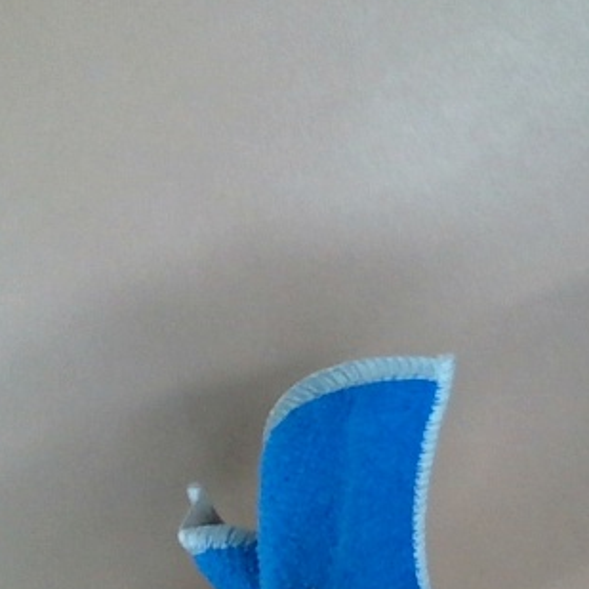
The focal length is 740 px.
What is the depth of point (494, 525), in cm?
39.6
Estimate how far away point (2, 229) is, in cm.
36.4
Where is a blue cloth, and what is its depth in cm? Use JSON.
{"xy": [334, 563], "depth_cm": 16.4}
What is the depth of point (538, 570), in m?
0.40
